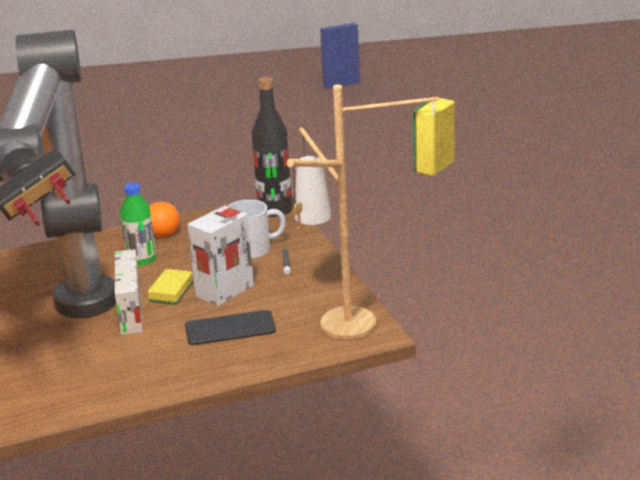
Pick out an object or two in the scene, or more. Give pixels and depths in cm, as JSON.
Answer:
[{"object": "bottle", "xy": [271, 153], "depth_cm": 250.9}, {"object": "sponge", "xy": [433, 136], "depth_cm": 198.2}]

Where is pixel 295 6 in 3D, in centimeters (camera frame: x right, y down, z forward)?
(-11.3, -108.1, 552.6)

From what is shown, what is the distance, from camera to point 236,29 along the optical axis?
5543mm

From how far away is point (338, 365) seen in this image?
2070 millimetres

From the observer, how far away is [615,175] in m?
4.211

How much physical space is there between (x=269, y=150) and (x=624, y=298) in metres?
1.430

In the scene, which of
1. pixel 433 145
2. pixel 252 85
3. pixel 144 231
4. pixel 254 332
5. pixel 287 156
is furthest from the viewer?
pixel 252 85

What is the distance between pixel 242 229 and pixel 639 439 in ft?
4.029

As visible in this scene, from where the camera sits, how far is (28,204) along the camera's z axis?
1896 millimetres

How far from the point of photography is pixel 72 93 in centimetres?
211.8

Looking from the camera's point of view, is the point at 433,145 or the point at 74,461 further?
the point at 74,461

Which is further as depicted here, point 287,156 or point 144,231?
point 287,156

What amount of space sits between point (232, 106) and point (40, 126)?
9.746 feet

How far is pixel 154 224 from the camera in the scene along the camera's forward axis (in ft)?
8.143

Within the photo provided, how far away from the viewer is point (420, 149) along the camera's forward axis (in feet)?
6.585

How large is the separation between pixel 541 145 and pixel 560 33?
1.333m

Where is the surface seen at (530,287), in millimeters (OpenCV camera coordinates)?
(627, 141, 3554)

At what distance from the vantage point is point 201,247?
222.0cm
